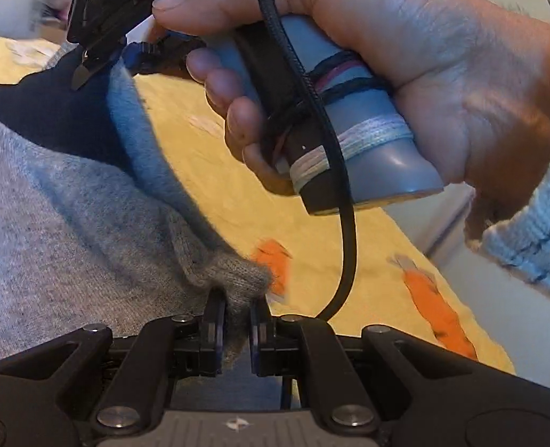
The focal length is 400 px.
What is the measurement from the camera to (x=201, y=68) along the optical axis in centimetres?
16.0

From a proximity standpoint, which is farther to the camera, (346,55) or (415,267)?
(415,267)

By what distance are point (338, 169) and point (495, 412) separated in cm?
8.7

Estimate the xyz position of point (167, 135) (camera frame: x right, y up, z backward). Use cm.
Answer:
(-13.9, 11.4, -49.7)

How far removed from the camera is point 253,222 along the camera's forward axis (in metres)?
0.433

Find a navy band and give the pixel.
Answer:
[38,117]

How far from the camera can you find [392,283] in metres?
0.479

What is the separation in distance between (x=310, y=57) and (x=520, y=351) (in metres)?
0.901

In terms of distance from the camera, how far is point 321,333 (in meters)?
0.096

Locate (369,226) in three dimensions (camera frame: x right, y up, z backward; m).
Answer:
(0.141, -0.005, -0.589)

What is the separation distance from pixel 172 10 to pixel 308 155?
8.3 cm

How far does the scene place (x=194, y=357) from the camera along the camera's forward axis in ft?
0.314

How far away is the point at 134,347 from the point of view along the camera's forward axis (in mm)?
84

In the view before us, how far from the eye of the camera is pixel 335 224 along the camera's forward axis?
0.540m

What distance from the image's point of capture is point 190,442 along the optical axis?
55mm

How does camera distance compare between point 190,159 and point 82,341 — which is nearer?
point 82,341

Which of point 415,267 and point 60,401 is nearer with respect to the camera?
point 60,401

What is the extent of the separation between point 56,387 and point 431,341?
43.6 centimetres
